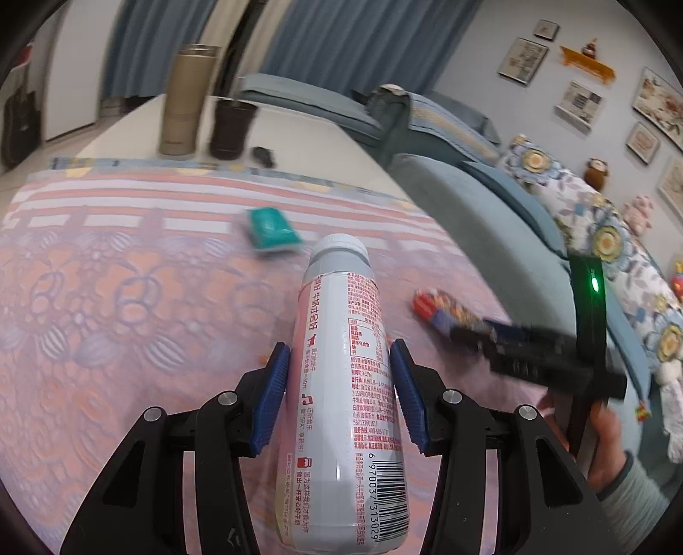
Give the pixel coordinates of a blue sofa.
(491, 205)
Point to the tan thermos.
(186, 98)
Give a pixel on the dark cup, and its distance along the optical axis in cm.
(233, 128), 33.4 cm
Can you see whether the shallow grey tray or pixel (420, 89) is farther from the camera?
There isn't a shallow grey tray in this view.
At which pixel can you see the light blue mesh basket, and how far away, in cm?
The camera can't see the light blue mesh basket from here.
